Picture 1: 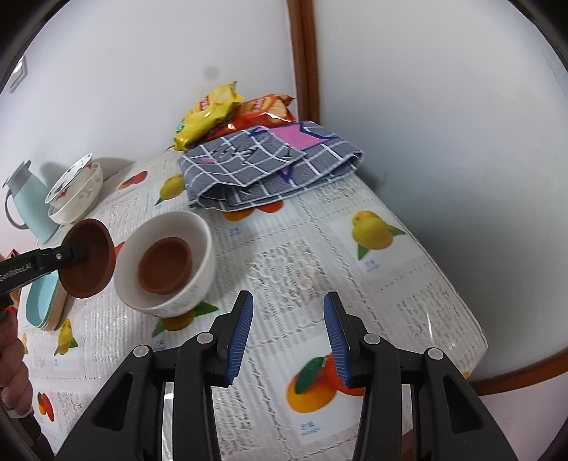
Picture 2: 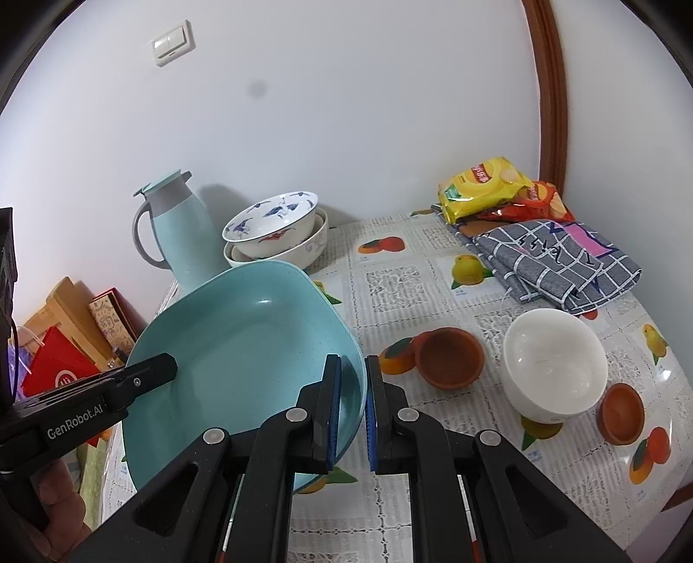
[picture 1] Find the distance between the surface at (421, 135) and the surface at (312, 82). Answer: ~36.6 cm.
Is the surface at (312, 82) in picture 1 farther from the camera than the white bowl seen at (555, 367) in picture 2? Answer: Yep.
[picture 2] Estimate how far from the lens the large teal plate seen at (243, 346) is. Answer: ~15.7 cm.
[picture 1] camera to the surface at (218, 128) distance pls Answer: ~41.8 cm.
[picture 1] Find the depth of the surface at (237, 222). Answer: ~28.5 cm.
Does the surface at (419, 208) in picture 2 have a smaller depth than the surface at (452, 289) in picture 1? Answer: Nope.
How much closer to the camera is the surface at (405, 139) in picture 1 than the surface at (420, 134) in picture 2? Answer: 13.7 cm.
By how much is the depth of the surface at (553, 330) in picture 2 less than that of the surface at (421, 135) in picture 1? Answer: 6.4 cm.
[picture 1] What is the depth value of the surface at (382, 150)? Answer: ~40.7 cm.
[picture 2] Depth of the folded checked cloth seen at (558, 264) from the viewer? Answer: ~30.9 cm.
